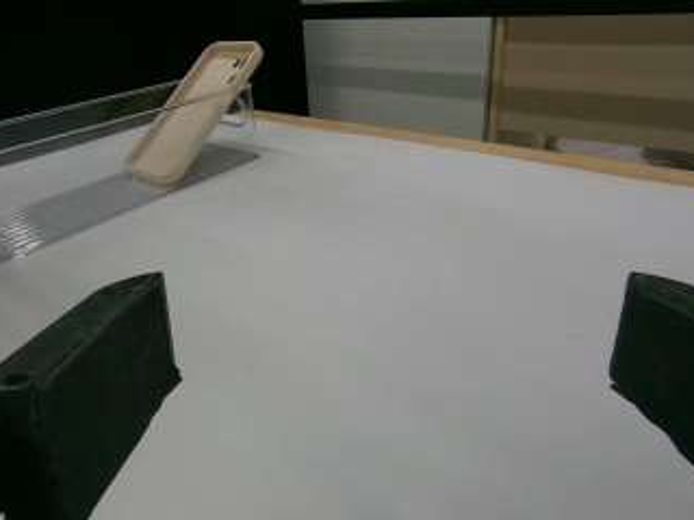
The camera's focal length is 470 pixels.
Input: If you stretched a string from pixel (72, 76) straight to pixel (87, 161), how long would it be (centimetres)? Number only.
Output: 93.3
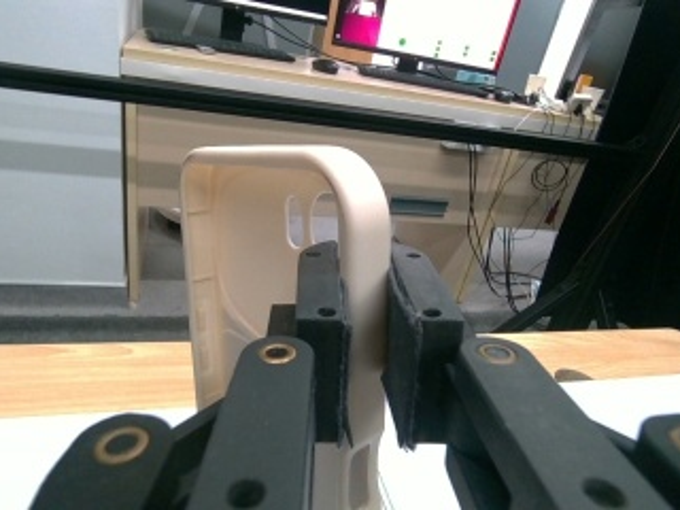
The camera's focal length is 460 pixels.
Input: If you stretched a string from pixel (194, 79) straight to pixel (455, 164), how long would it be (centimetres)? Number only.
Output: 84.5
